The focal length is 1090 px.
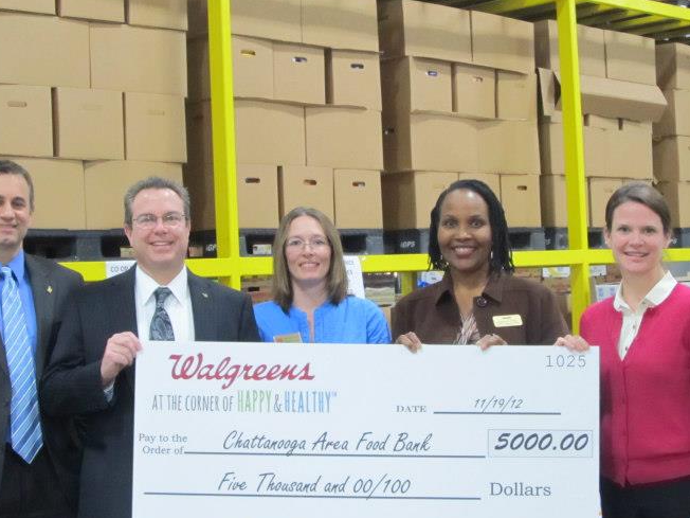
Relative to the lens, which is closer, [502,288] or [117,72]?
[502,288]

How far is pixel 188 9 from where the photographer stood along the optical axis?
5546 millimetres

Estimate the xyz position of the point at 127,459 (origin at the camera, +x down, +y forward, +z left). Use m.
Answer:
(0.55, 3.03, 0.60)

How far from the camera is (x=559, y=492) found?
9.88ft

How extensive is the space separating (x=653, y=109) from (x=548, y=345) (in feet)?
15.0

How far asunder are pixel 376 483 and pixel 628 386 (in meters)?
0.75

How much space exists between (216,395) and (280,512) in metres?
0.36

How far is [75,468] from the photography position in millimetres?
3262

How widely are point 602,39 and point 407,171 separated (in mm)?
1925

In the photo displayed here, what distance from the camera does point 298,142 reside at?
539 cm

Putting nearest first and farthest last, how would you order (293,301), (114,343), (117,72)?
(114,343) < (293,301) < (117,72)

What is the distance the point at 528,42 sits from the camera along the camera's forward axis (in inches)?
261

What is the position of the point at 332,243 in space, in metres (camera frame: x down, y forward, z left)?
(-0.05, 3.37, 0.04)

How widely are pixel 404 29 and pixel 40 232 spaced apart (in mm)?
2397

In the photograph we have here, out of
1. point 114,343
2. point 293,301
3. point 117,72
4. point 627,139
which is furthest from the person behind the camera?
point 627,139

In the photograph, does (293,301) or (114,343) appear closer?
(114,343)

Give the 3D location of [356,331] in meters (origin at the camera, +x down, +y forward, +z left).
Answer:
(0.22, 3.38, -0.03)

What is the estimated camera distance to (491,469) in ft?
9.94

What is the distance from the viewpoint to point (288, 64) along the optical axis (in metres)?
5.38

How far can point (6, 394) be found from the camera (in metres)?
3.19

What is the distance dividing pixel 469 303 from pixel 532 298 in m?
0.18

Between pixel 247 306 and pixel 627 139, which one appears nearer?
pixel 247 306

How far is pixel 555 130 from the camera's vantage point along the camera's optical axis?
22.0ft
